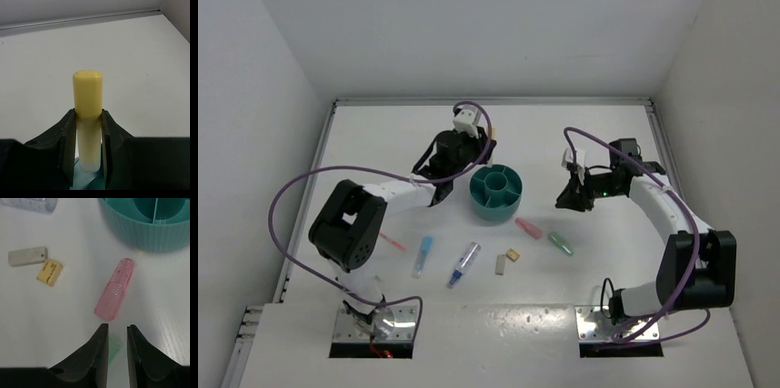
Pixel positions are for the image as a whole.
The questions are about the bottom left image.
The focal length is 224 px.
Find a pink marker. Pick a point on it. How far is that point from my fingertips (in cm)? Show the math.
Where the fingertips would meet: pixel (116, 331), depth ≈ 14.9 cm
Pink marker: pixel (116, 288), depth ≈ 28.3 cm
Forward = object depth − fingertip depth = 28.3 − 14.9 = 13.4 cm
Right of the fingertips ≈ -0.4 cm
Down from the fingertips ≈ -3.5 cm
Total distance = √(forward² + right² + down²) = √(13.4² + (-0.4)² + (-3.5)²) = 13.9 cm
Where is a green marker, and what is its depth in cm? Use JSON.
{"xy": [116, 348], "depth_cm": 27.4}
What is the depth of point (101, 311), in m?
0.280
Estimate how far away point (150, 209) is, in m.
0.258
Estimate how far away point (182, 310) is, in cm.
27.8
